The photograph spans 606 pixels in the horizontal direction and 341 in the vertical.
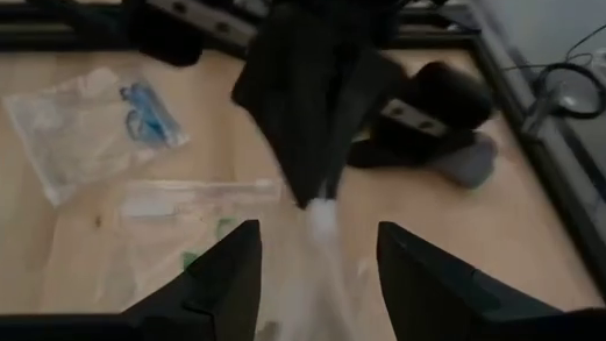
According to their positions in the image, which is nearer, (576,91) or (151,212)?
(151,212)

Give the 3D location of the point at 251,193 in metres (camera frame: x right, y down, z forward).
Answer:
(-0.053, 0.024, 0.387)

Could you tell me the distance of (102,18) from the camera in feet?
1.496

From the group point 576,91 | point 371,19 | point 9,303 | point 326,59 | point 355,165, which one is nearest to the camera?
point 326,59

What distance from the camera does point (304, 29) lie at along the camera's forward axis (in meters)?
0.160

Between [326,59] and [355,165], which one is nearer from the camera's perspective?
[326,59]

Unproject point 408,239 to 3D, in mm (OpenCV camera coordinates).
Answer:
(25, 16, 91)

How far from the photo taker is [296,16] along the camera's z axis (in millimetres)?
159

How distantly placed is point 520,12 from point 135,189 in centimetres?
221.7

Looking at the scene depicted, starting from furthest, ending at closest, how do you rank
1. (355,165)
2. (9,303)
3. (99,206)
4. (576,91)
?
(576,91) > (355,165) > (99,206) > (9,303)

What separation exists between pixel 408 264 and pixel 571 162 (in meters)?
1.700

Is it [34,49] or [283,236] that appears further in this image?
[34,49]

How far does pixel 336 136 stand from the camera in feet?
0.505

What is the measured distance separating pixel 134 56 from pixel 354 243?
1.161 ft

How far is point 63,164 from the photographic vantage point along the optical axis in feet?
1.212

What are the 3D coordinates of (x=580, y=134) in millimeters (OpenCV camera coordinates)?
(1098, -143, 1553)

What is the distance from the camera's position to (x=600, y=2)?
6.930 ft

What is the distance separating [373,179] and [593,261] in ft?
0.750

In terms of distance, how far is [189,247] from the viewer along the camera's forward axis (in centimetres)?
34.6

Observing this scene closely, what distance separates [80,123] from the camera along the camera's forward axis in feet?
1.312

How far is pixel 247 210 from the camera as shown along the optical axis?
0.376m

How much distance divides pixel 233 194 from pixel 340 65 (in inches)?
9.35

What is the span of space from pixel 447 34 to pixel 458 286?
0.557 meters
